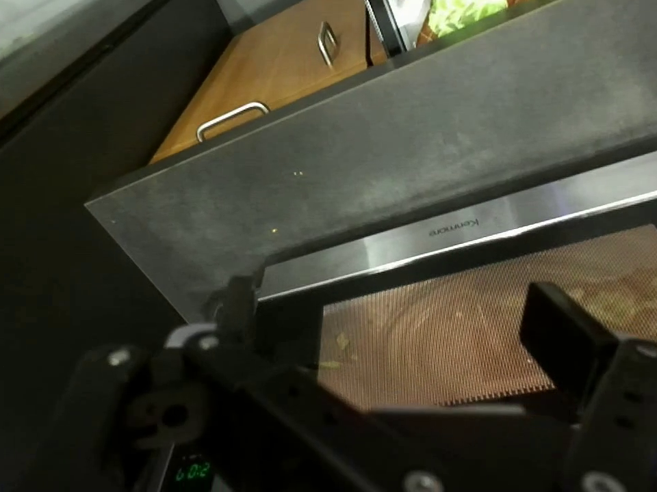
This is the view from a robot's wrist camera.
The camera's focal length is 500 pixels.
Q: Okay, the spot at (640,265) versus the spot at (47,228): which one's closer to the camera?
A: The spot at (640,265)
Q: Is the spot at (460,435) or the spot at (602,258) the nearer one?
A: The spot at (460,435)
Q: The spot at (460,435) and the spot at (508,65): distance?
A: 0.44 m
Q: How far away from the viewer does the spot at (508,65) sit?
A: 0.46 m
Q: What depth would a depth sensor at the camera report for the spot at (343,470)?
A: 0.07 m
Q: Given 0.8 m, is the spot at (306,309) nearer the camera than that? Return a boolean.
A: True
